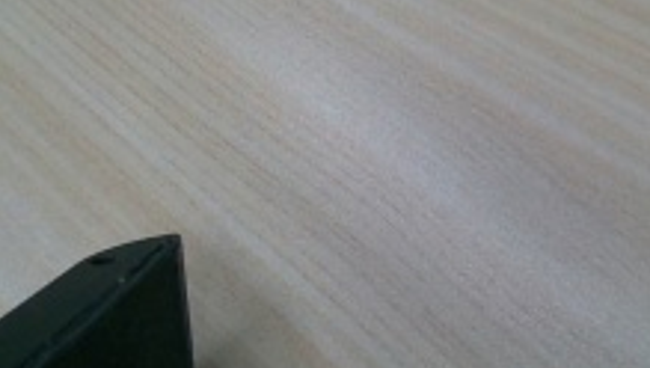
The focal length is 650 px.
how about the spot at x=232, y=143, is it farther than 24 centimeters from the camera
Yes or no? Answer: No
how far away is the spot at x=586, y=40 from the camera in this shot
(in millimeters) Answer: Somewhere near 121 millimeters.
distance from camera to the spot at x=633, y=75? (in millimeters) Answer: 115 millimeters or so.
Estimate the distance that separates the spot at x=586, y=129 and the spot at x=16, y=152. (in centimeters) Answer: Straight line: 10.4 centimeters.
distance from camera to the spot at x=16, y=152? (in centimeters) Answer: The spot at x=16, y=152 sits about 12.8 centimeters away.
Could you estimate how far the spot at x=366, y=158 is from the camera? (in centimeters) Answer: Roughly 11.6 centimeters.
